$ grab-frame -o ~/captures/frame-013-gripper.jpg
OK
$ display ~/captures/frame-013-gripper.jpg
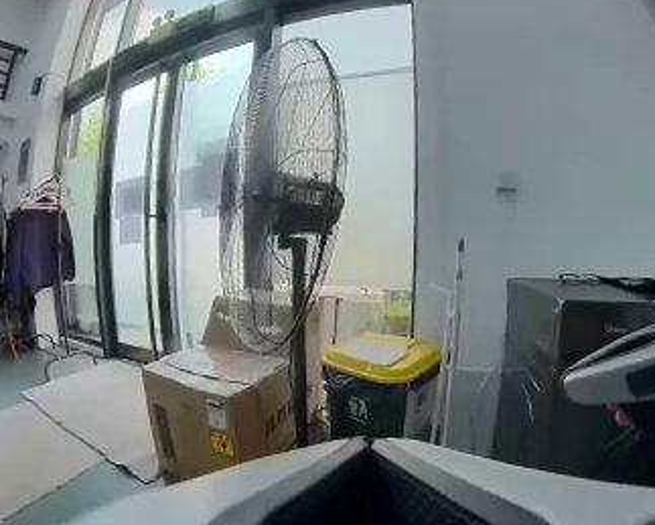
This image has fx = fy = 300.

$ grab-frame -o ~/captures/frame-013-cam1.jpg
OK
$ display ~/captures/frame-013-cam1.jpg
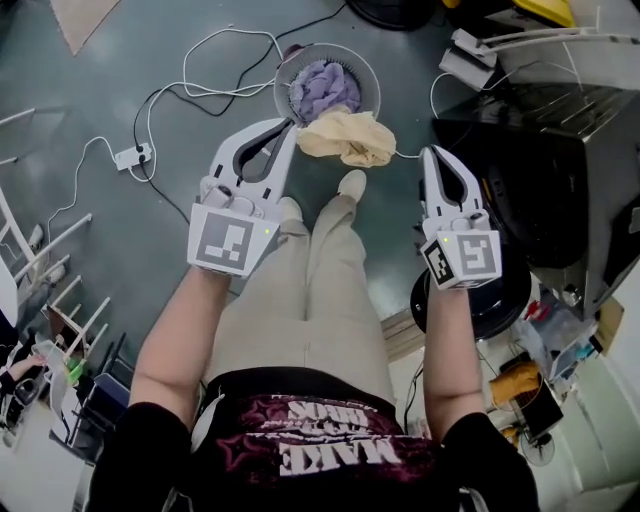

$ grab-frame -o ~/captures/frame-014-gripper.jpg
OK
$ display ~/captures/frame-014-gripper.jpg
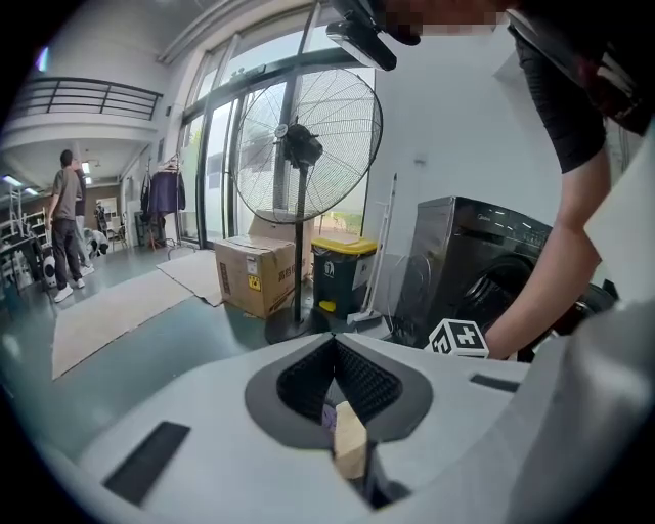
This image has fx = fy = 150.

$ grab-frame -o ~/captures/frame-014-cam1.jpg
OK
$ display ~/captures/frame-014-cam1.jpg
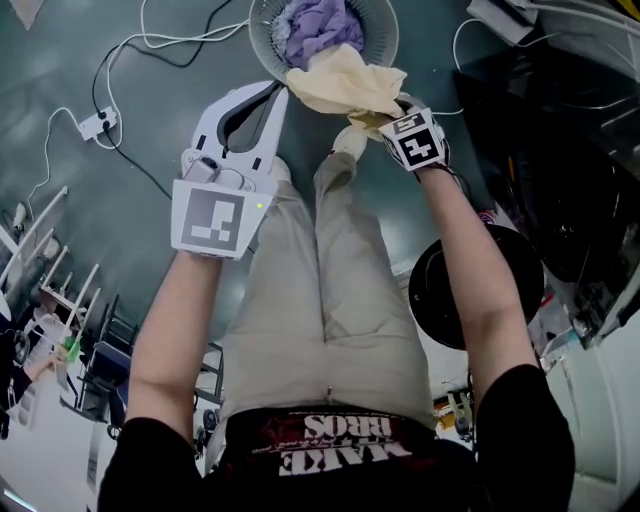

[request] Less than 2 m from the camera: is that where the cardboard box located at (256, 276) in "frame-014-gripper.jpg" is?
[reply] Yes.
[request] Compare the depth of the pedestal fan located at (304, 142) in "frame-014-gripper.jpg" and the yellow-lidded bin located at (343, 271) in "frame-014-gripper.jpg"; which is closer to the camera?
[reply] The pedestal fan.
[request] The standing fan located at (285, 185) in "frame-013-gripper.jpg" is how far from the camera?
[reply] 0.766 m.
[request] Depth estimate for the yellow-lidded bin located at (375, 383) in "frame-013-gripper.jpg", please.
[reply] 0.924 m.
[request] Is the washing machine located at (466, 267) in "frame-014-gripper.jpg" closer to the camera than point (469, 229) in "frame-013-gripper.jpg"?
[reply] Yes.
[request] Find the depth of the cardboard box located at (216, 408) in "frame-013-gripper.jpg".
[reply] 0.907 m.
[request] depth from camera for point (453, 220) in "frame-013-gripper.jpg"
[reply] 1.199 m.
